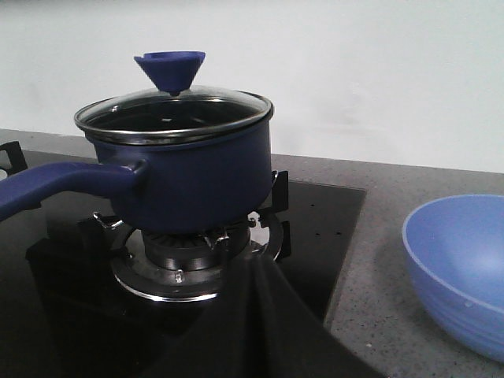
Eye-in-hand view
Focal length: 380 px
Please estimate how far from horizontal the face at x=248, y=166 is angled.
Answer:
89°
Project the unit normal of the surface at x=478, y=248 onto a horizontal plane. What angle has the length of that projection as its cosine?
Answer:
21°
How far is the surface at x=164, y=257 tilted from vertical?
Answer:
6°
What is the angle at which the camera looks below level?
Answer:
27°
